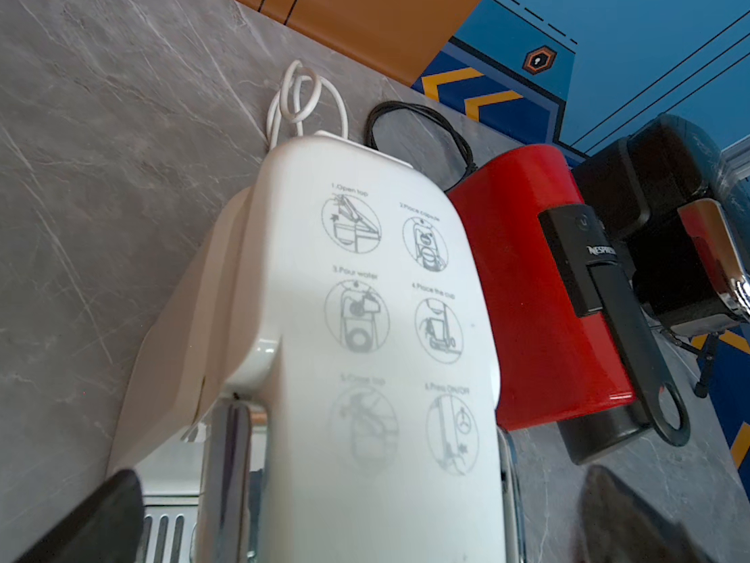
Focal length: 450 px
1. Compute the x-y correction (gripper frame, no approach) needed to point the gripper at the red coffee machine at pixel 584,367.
right: 140 mm, down: 113 mm
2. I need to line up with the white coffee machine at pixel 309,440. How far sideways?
left: 14 mm
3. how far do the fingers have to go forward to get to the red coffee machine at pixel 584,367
roughly 160 mm
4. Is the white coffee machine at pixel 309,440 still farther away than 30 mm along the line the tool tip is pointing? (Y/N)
N
